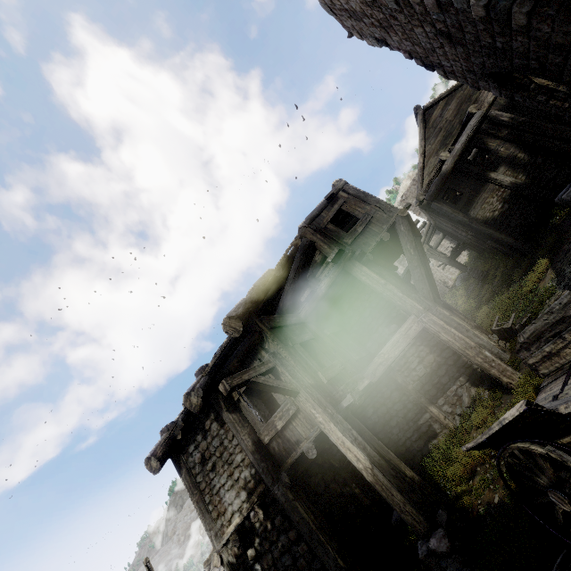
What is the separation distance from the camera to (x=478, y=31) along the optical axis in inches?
279

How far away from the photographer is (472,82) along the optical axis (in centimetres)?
1051

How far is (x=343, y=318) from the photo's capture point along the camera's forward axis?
36.1ft

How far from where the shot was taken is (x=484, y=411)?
7.12 metres

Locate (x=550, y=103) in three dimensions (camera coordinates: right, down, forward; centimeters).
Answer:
(837, -575, 900)

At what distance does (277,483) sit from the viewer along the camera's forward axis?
649 cm

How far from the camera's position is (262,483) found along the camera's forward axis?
6691 mm

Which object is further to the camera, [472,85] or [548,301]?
[472,85]

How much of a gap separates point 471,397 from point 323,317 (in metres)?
5.14

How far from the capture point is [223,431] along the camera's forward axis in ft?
25.0

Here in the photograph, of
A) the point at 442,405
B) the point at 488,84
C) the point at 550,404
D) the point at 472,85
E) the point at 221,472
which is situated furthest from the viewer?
the point at 472,85

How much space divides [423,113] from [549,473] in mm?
18920

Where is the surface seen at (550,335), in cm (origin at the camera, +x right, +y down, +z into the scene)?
(369, 70, 397)

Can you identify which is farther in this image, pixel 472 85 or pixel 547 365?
pixel 472 85

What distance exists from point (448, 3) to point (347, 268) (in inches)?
259

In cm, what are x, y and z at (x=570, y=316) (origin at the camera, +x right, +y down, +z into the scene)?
(361, 39, 362)

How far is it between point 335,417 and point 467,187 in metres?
16.2

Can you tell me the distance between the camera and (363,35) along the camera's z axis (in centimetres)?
1105

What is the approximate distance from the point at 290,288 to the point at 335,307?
257 centimetres

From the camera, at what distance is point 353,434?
4.80m

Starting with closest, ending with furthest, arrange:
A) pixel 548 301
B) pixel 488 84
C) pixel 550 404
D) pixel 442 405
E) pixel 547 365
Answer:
1. pixel 550 404
2. pixel 547 365
3. pixel 548 301
4. pixel 442 405
5. pixel 488 84

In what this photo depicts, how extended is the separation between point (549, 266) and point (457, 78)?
7685 millimetres
